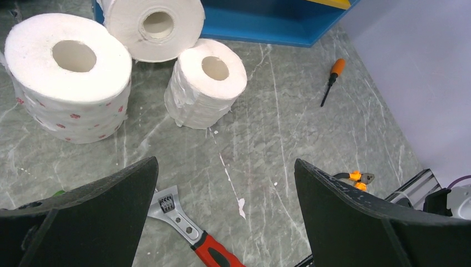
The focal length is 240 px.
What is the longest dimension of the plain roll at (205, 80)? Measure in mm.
142
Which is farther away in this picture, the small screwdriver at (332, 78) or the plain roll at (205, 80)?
small screwdriver
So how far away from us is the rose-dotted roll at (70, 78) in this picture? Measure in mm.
234
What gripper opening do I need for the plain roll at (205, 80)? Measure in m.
0.097
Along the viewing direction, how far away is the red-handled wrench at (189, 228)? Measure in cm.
33.5
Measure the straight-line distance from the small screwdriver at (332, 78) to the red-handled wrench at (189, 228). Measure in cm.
51.8
